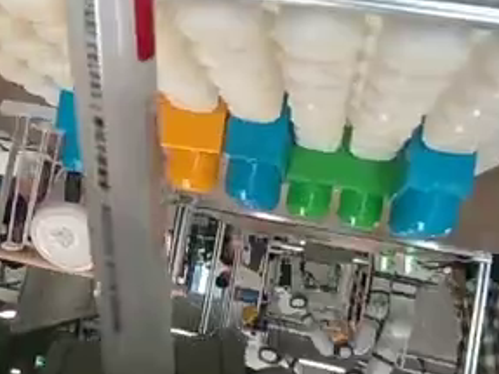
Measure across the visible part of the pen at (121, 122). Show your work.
True span ≈ 1.2 cm
Edges: (80, 125), (156, 120)
Span in the image = √((156 - 80)² + (125 - 120)²) = 76 px
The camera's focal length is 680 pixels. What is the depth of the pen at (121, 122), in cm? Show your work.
Depth = focal length · true span / span in the image = 680 · 1.2 / 76 = 10.7 cm
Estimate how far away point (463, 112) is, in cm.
25.4
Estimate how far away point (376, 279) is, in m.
3.615
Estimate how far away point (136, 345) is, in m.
0.119
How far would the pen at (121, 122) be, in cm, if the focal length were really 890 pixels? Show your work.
Depth = focal length · true span / span in the image = 890 · 1.2 / 76 = 14.1 cm
